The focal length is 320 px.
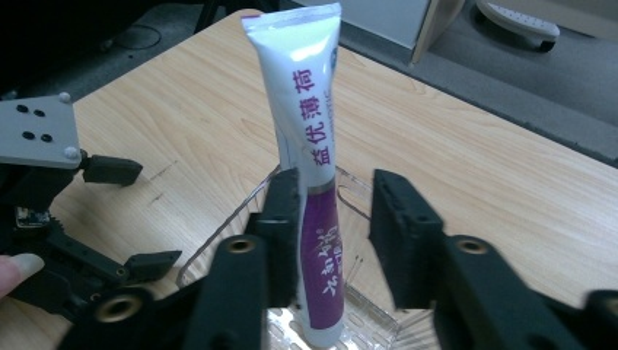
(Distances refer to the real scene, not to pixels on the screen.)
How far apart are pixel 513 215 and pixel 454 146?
0.283 ft

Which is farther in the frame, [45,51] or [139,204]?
[45,51]

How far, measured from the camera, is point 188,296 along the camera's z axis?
6.0cm

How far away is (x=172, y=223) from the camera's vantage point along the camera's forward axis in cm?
26.6

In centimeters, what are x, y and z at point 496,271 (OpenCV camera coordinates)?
(3.6, 1.9, 6.1)

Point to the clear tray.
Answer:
[365, 321]

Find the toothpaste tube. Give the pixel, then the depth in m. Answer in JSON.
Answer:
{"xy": [306, 146], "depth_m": 0.115}

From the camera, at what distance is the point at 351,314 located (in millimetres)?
228

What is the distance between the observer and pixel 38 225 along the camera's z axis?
18.2cm

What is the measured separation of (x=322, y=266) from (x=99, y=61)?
1.54 m

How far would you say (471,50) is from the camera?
4.759ft

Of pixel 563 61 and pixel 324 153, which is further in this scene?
pixel 563 61

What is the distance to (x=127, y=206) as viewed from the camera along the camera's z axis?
0.895 ft

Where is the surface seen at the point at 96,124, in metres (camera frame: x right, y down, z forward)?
(-0.218, -0.051, 0.324)

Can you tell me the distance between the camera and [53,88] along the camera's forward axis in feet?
3.98

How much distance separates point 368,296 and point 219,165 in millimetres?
176

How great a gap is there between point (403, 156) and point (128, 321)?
297mm

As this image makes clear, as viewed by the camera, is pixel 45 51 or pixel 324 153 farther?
pixel 45 51

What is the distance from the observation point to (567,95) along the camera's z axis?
1.29m
